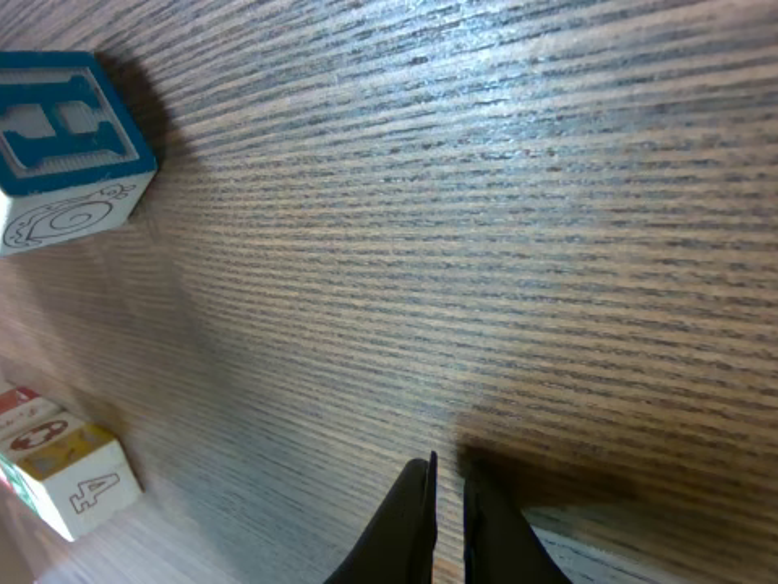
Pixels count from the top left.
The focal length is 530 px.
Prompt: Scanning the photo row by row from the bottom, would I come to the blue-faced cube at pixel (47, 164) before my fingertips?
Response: No.

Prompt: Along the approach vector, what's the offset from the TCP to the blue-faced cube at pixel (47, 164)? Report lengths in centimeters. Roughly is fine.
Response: 3cm.

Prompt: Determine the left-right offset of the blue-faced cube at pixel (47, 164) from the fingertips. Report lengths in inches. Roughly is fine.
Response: Left: 3in.

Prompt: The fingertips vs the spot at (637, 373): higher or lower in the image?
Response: Lower.

